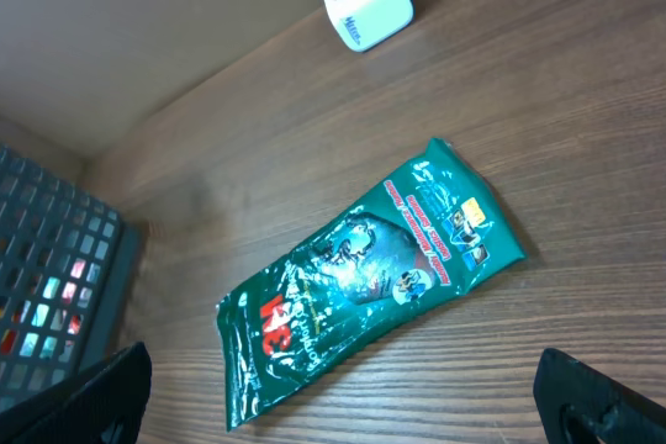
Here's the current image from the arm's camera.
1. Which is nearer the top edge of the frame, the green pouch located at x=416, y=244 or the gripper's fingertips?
the green pouch located at x=416, y=244
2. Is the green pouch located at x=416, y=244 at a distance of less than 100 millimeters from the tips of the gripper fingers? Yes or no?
no
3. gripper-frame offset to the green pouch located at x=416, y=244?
right 58 millimeters, down 80 millimeters and forward 214 millimeters
